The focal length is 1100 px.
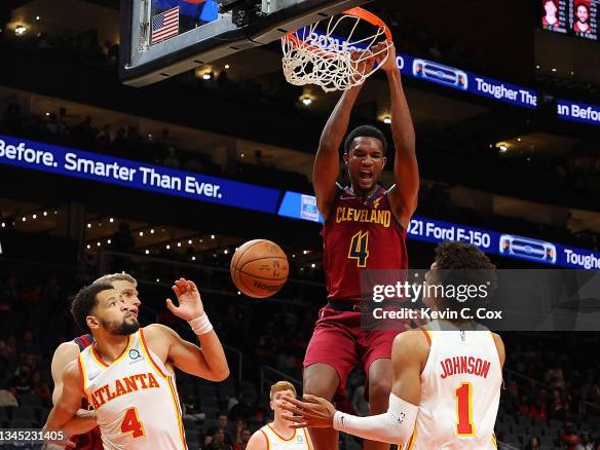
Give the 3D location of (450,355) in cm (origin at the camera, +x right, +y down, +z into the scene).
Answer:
(67, 59, 490)

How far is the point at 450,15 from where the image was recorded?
32.3m

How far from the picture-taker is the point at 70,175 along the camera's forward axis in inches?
817

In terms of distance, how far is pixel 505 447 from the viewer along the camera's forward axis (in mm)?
17113

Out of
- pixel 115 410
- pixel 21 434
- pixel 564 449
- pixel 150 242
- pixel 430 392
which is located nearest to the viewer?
pixel 430 392

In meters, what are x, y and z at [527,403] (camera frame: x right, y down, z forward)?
(4.56, 3.57, 21.95)

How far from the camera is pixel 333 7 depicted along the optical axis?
20.2 ft

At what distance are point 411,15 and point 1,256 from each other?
15413 millimetres

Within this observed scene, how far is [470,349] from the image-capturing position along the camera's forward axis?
495 centimetres

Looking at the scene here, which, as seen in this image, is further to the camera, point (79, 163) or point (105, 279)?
point (79, 163)

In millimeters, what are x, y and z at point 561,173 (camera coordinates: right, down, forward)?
(7269, -1442, 30473)

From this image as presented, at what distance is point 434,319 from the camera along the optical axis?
5.06 metres

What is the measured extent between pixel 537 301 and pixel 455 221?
433 centimetres

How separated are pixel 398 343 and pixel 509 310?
79.8ft

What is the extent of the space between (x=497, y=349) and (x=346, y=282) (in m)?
1.46

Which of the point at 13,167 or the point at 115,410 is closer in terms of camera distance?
the point at 115,410

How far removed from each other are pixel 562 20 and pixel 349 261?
24529 millimetres

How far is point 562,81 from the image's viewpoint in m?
31.5

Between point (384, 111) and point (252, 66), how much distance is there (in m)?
4.26

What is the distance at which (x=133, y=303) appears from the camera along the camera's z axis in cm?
614

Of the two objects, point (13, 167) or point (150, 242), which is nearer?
point (13, 167)

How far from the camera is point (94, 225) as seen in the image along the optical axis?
2799 cm

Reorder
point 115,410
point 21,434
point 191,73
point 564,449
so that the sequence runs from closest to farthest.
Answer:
point 115,410 < point 21,434 < point 564,449 < point 191,73
